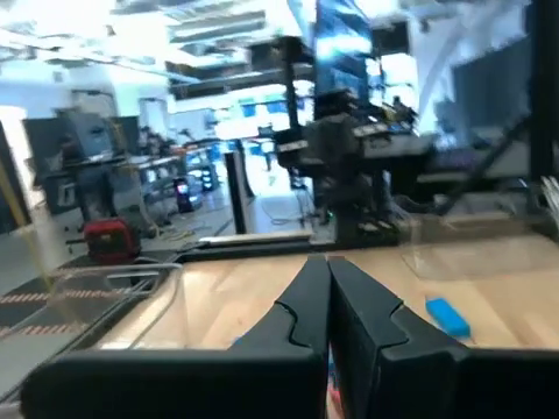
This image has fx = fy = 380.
**Is the surface at [374, 136] less than 1 metre away from where the picture was taken? (Y/N)**
Y

**Compared with the surface at [121, 128], is the surface at [134, 317] closer to the camera? (Y/N)**
Y

**Figure out whether the surface at [403, 305] or the surface at [238, 132] is nearer the camera.**
the surface at [403, 305]

**What's the depth to the surface at [174, 191]?**
4.98 metres

**what is distance of the surface at [57, 211] to the camera**
4.23 metres

**Please determine how far apart the surface at [174, 191] and the surface at [134, 317] are.**
4.55 metres

